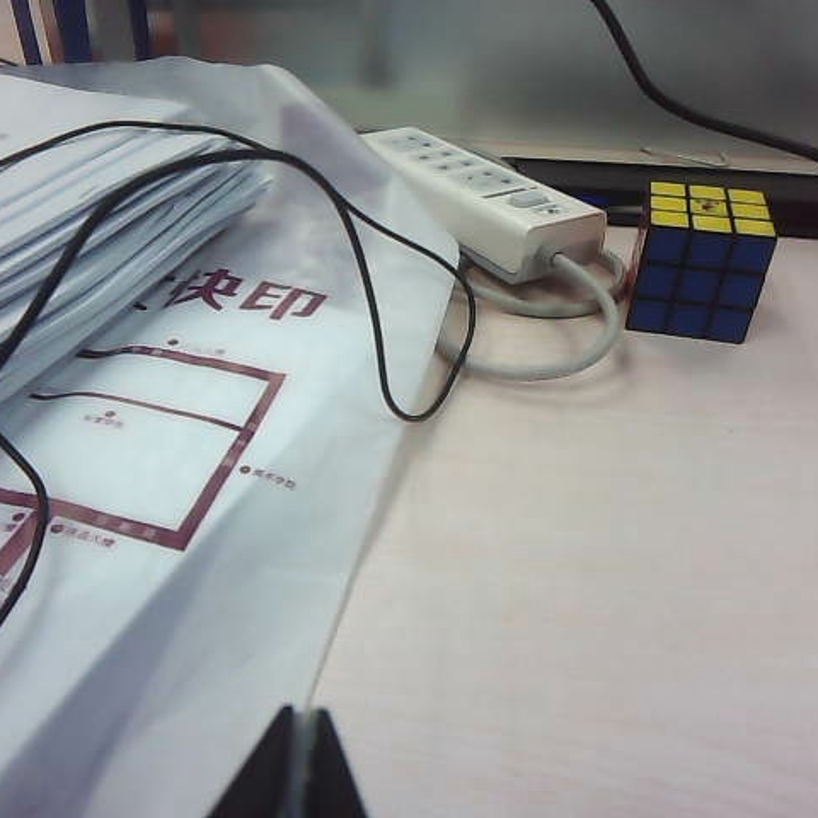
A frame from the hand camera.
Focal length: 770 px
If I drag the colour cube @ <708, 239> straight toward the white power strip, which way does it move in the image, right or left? left
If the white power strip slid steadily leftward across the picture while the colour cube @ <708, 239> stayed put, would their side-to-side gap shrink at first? no
